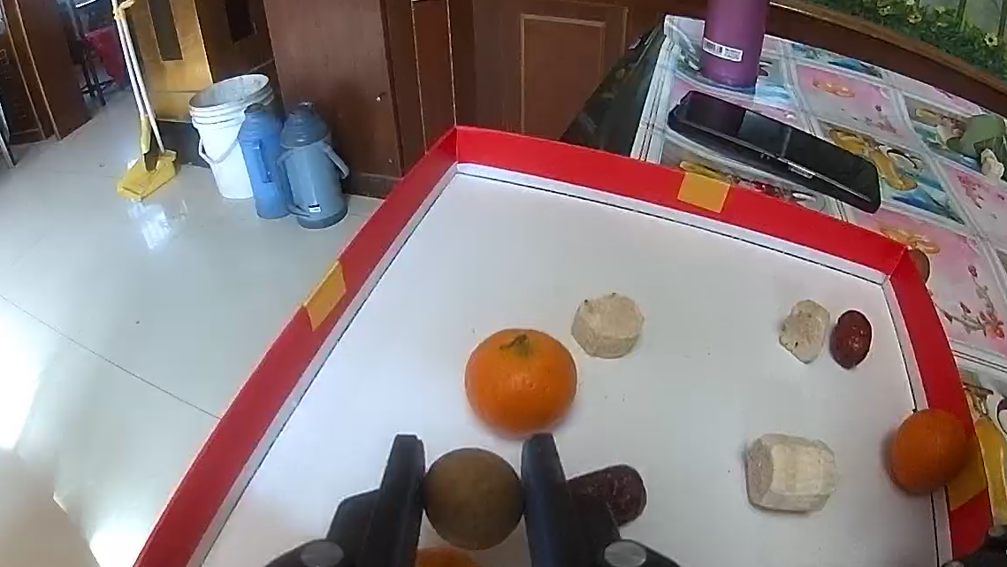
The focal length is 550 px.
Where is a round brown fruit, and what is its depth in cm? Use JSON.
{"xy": [475, 500], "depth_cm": 10.8}
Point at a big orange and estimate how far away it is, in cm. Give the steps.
Position in the image: (521, 380)
Edges: (464, 383), (577, 383)
Size in pixels = 577 − 464 = 113 px
True size ≈ 3.6 cm
Depth = focal length × true size ÷ size in pixels = 550 × 3.6 ÷ 113 = 17.5 cm
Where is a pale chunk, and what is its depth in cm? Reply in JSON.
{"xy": [607, 325], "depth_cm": 19.6}
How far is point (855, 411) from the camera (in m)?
0.183
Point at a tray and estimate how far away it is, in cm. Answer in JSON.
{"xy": [320, 312], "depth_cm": 19.1}
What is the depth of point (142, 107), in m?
1.798
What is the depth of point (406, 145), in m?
1.554
